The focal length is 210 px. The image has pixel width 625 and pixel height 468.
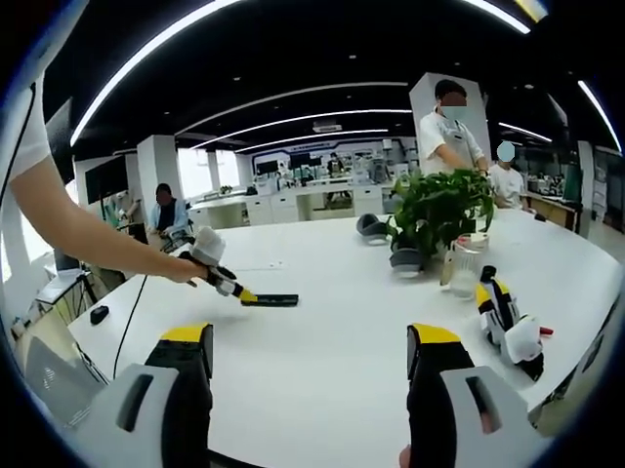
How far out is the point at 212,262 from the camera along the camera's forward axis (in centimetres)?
42.0

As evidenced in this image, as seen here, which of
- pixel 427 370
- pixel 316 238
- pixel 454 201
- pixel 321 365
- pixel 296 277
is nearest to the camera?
pixel 427 370

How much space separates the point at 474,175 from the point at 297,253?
71.1cm

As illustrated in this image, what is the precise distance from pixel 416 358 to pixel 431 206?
0.53 m

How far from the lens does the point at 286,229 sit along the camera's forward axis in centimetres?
121.1

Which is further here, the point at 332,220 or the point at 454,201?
the point at 332,220

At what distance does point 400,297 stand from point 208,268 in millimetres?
464

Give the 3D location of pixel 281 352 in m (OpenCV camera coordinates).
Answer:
(-0.055, 0.221, 0.344)

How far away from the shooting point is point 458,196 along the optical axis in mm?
463

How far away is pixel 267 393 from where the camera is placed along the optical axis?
9.87 inches

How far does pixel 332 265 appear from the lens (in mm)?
688

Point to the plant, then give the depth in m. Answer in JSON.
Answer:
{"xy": [441, 207], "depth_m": 0.485}

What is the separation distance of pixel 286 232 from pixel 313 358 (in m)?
0.86

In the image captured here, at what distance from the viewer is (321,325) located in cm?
41.5

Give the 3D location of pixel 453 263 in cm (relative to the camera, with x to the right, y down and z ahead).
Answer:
(33.2, 6.5, 39.6)

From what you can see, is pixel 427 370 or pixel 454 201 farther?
pixel 454 201

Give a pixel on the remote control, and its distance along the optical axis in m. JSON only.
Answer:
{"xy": [272, 300], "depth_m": 0.504}

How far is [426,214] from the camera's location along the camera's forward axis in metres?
0.52

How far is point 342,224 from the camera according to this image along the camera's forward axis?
3.850ft
